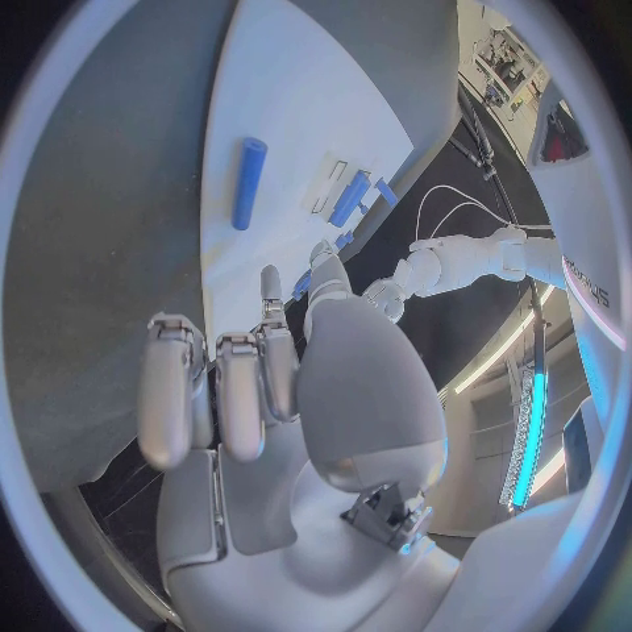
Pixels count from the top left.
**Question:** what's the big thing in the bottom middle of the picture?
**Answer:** a grey and white robot hand

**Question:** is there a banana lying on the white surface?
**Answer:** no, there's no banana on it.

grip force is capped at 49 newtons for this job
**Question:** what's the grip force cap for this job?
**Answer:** the grip force is capped at 49 newtons.

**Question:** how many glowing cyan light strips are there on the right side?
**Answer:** just one

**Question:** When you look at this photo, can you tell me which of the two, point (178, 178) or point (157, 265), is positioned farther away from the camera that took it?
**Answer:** Point (157, 265).

